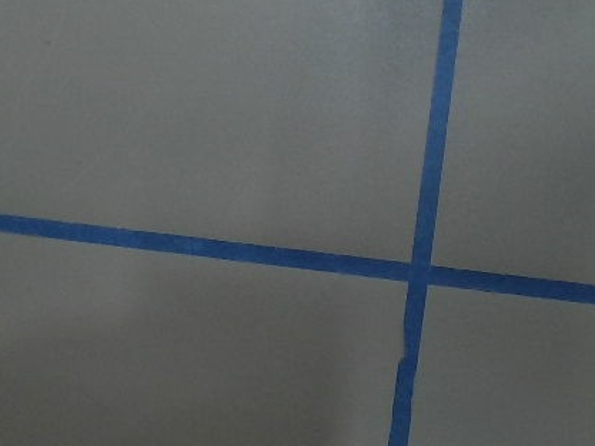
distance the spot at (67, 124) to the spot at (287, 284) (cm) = 15.1
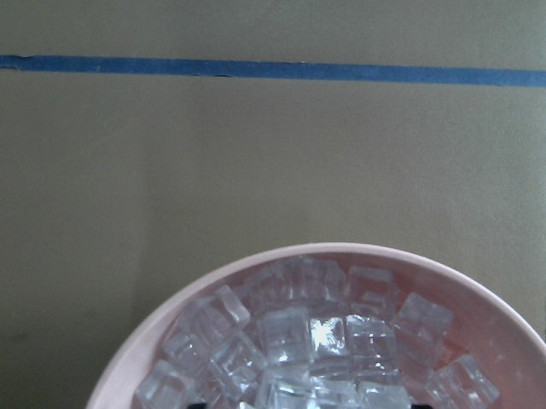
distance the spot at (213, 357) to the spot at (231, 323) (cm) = 1.9
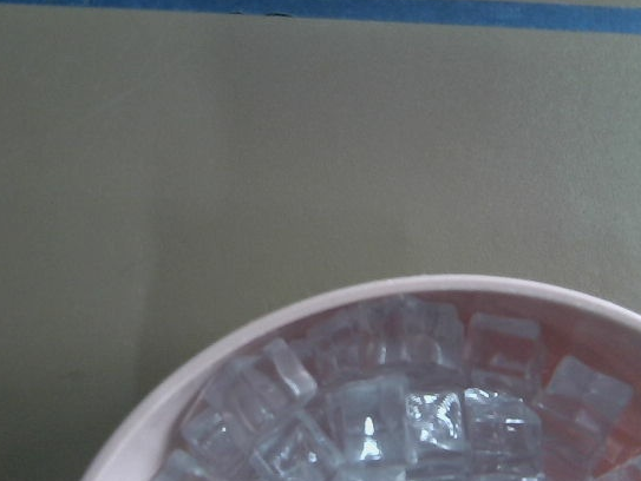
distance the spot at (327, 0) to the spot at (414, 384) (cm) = 15.2
